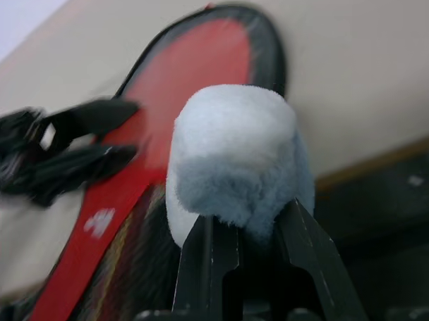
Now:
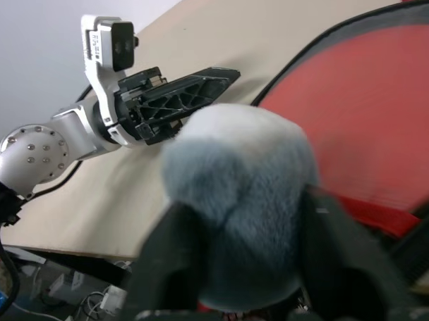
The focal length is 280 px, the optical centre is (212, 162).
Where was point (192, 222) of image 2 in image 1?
on the gripper
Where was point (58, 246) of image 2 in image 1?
out of view
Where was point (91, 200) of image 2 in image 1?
out of view
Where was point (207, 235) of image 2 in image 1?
on the gripper
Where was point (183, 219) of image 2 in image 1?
on the gripper
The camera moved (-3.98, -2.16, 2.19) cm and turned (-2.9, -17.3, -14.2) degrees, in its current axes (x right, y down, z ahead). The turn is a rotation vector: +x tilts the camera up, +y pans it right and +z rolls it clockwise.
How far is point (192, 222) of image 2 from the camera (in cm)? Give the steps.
Same point in image 1: it moves with the camera, so can't triangulate
Estimated depth ≈ 7.4 cm
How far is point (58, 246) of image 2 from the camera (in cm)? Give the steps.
Same point in image 1: out of view, so can't triangulate
Estimated depth ≈ 36.6 cm
